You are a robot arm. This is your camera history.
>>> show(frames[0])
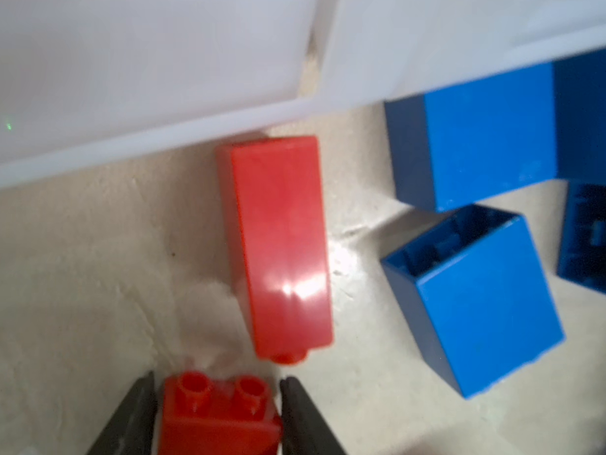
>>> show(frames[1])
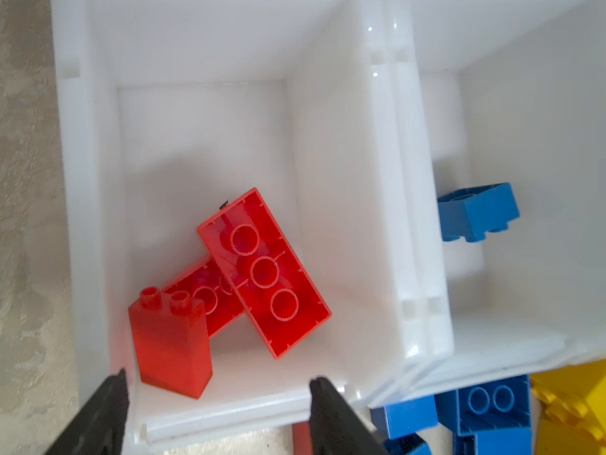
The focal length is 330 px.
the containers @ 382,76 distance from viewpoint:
13 cm
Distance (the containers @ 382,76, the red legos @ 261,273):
9 cm
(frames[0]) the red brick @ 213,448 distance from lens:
8 cm
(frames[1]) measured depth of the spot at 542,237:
22 cm
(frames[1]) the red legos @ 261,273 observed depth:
15 cm
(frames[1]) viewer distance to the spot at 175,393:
15 cm
